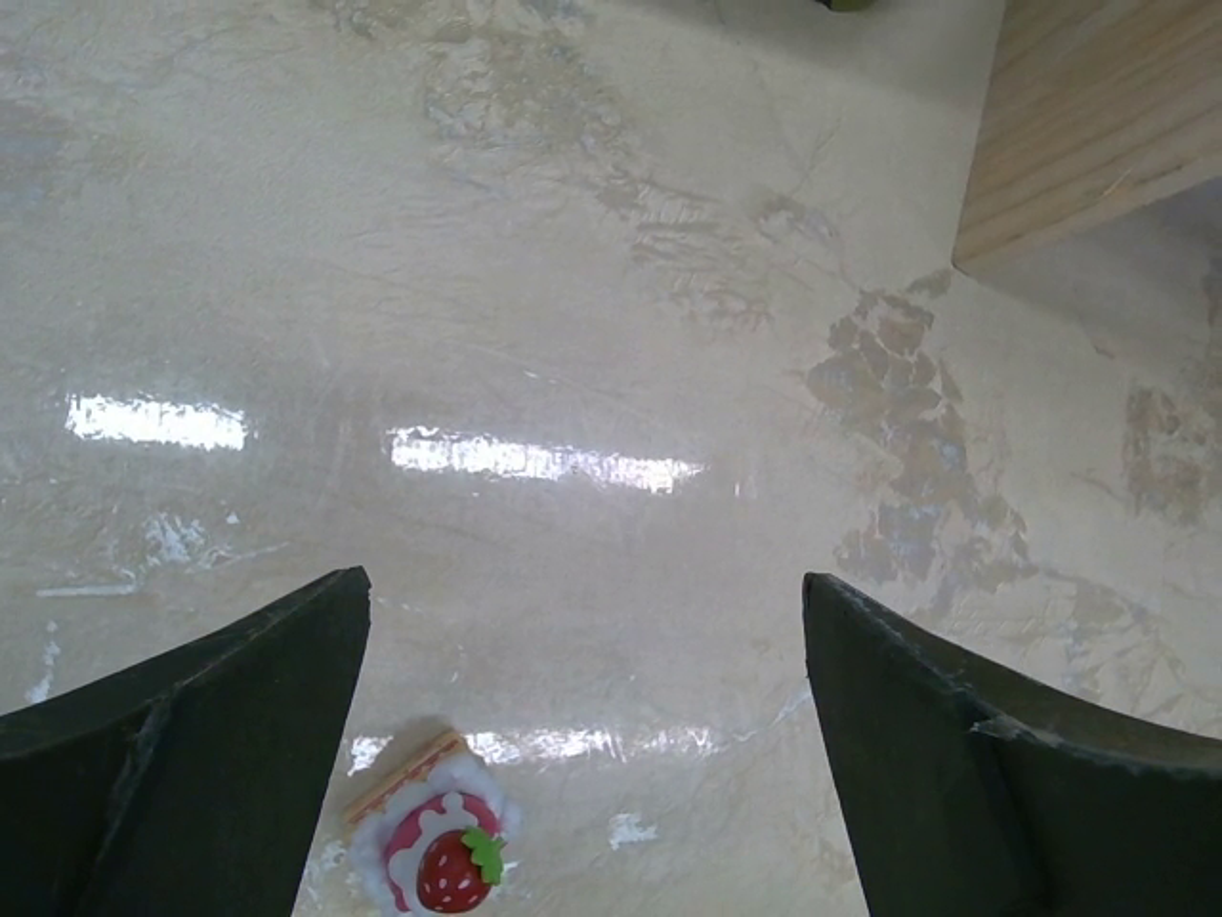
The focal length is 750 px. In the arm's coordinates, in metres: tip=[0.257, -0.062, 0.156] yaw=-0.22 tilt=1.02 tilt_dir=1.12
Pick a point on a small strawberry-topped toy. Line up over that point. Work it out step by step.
Small strawberry-topped toy: at (436, 858)
Going straight down, the gripper lands at: (458, 578)
Error right in the image ≈ -0.015 m
Error up in the image ≈ -0.077 m
Image right, in the arm's axes = (cos(yaw), sin(yaw)) = (cos(-0.22), sin(-0.22)) = (0.976, -0.218)
Image up, in the arm's axes = (-sin(yaw), cos(yaw)) = (0.218, 0.976)
Move = error right * image right + error up * image up = -0.015 * (0.976, -0.218) + (-0.077) * (0.218, 0.976) = (-0.031, -0.072) m
Target = tip + move = (0.257, -0.062) + (-0.031, -0.072) = (0.226, -0.134) m
Distance to move = sqrt((-0.031)^2 + (-0.072)^2) = 0.078 m
Lined up before the move (within 0.02 m)? 0.078 >= 0.02, so no
